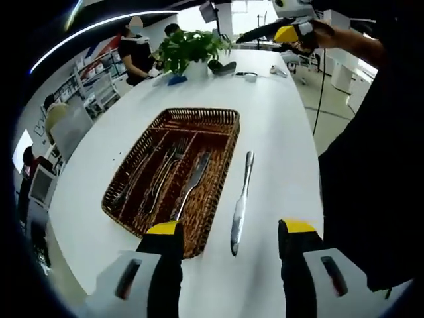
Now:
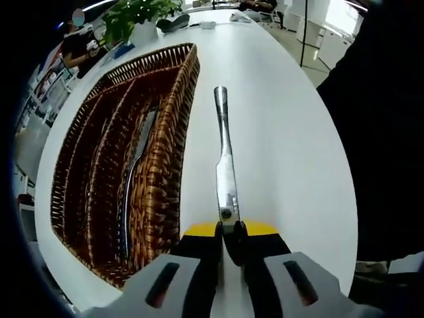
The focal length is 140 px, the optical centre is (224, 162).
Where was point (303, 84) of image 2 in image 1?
[309, 152]
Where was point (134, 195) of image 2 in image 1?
[187, 206]
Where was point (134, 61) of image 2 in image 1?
[192, 110]
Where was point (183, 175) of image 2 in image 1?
[219, 202]
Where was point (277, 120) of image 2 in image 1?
[279, 180]
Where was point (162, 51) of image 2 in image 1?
[215, 110]
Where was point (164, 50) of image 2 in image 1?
[217, 110]
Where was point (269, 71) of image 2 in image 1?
[286, 141]
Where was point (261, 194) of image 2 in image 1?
[258, 220]
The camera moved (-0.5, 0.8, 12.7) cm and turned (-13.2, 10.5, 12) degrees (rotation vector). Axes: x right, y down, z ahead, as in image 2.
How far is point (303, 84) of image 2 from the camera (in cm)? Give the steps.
Same point in image 1: (309, 152)
Lens distortion: too large to triangulate
Estimated depth ≈ 19.7 cm
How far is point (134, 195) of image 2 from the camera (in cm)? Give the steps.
Same point in image 1: (187, 206)
Lens distortion: too large to triangulate
Estimated depth ≈ 13.0 cm
